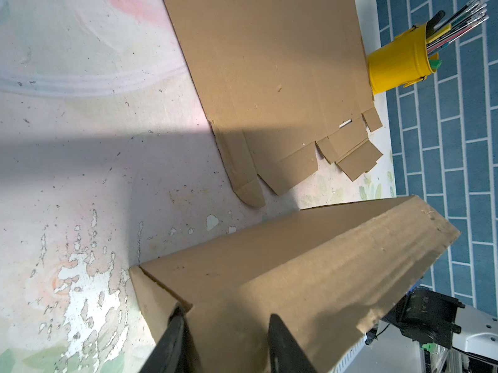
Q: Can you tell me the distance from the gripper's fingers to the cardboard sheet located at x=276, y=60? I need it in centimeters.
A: roughly 38.6 centimeters
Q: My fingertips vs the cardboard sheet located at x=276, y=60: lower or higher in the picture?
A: In the picture, the fingertips appear lower than the cardboard sheet located at x=276, y=60.
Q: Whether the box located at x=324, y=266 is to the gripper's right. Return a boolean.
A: true
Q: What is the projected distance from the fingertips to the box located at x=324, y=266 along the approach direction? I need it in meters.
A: 0.036 meters along the approach axis.
